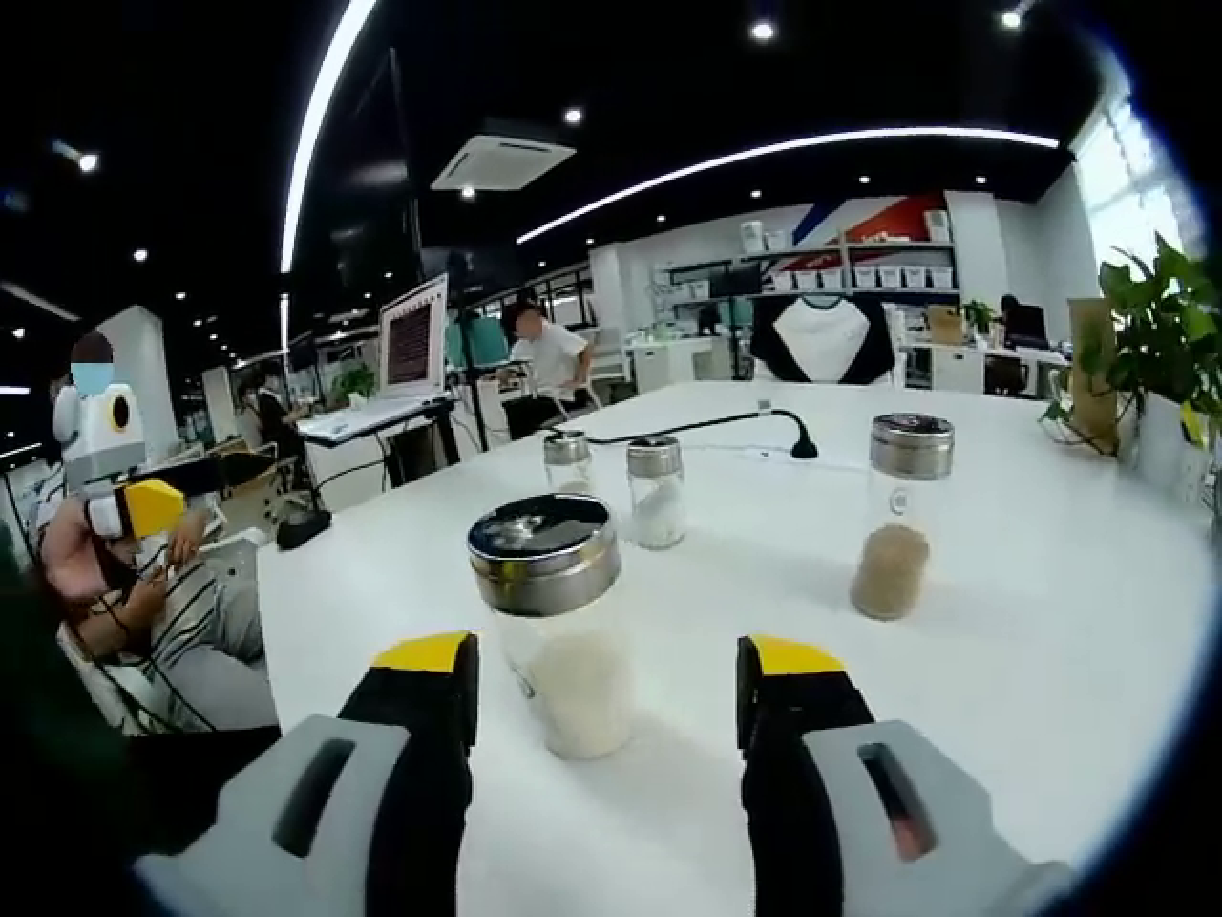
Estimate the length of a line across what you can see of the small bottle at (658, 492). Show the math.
Real size ≈ 4.1 cm
Opposite edges: (633, 495), (683, 491)
Size in the image = √((683 − 633)² + (495 − 491)²) = 50 px
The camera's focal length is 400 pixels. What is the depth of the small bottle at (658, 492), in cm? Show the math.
Depth = focal length × real size ÷ size in the image = 400 × 4.1 ÷ 50 = 32.8 cm
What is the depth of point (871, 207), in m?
3.437
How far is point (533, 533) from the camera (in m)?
0.132
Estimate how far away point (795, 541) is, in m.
0.307
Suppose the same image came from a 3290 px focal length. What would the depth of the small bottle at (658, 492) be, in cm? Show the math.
Depth = focal length × real size ÷ size in the image = 3290 × 4.1 ÷ 50 = 269.8 cm
